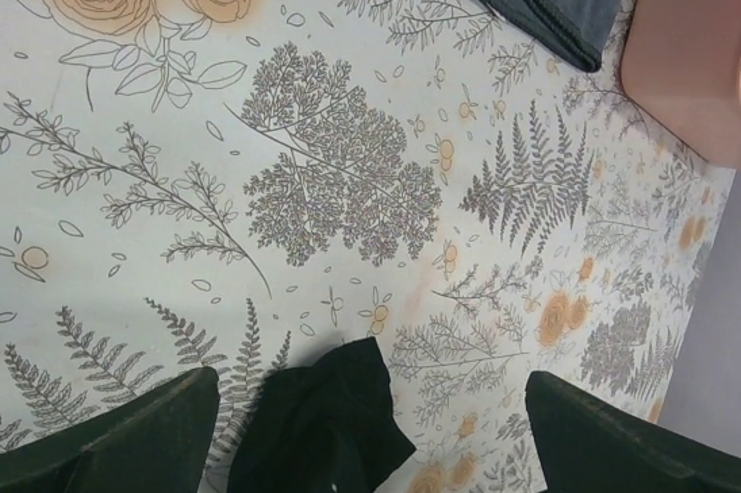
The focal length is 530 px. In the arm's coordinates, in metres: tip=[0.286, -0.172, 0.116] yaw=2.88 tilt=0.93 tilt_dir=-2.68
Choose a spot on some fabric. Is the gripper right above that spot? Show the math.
Fabric: at (571, 20)
Spot straight below the gripper: (203, 310)
Error right in the picture ≈ 0.236 m
Error up in the picture ≈ 0.136 m
Picture right, in the arm's axes = (cos(yaw), sin(yaw)) = (cos(2.88), sin(2.88)) = (-0.966, 0.259)
Picture up, in the arm's axes = (-sin(yaw), cos(yaw)) = (-0.259, -0.966)
Move = error right × picture right + error up × picture up = 0.236 × (-0.966, 0.259) + 0.136 × (-0.259, -0.966) = (-0.263, -0.070) m
Target = tip + move = (0.286, -0.172) + (-0.263, -0.070) = (0.023, -0.242) m
Length of the move = √((-0.263)² + (-0.070)²) = 0.272 m
Lined up (within 0.02 m)? 0.272 ≥ 0.02, so no
